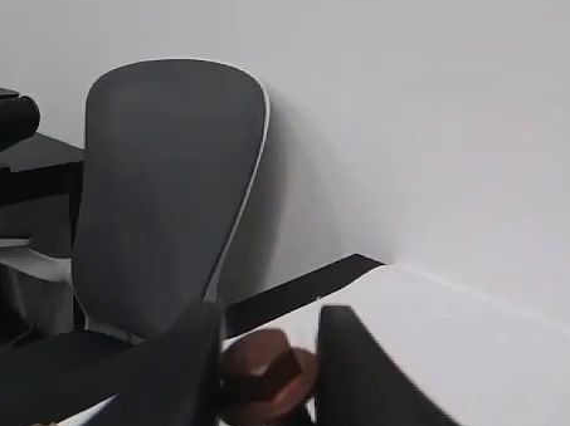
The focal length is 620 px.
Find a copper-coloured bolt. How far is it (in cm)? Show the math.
Position in the image: (258, 380)
Edges: (227, 422), (311, 420)
Size in pixels = √((311 − 227)² + (422 − 420)²) = 84 px
Actual size ≈ 1.5 cm
Distance = focal length × actual size / size in pixels = 620 × 1.5 / 84 = 11.1 cm
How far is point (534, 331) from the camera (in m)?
0.71
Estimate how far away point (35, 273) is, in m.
1.28
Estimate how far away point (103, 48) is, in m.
1.31
